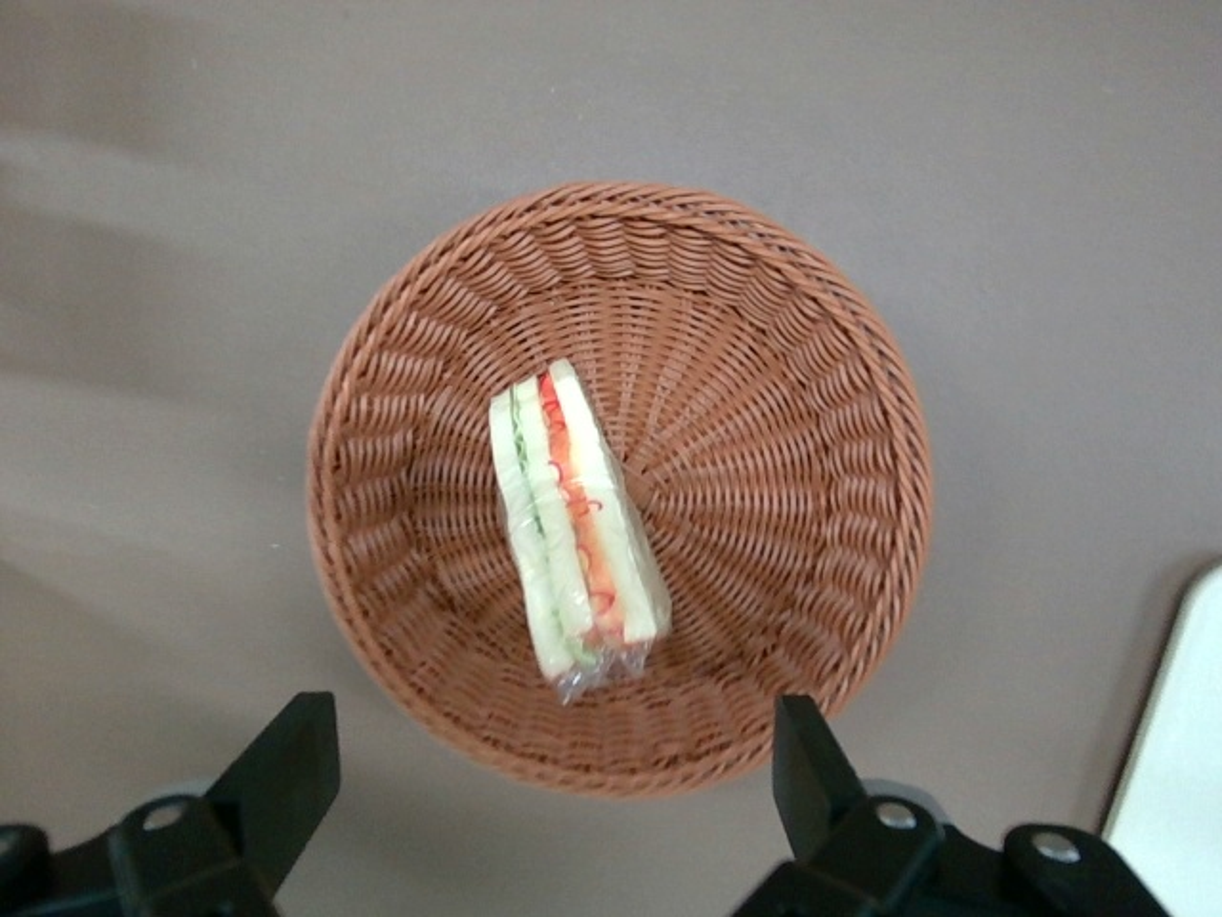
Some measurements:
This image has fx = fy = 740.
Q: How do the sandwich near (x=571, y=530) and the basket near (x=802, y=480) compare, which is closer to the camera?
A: the sandwich
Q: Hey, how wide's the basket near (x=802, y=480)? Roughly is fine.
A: roughly 29 centimeters
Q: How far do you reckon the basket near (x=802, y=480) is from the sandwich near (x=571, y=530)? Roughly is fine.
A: roughly 14 centimeters
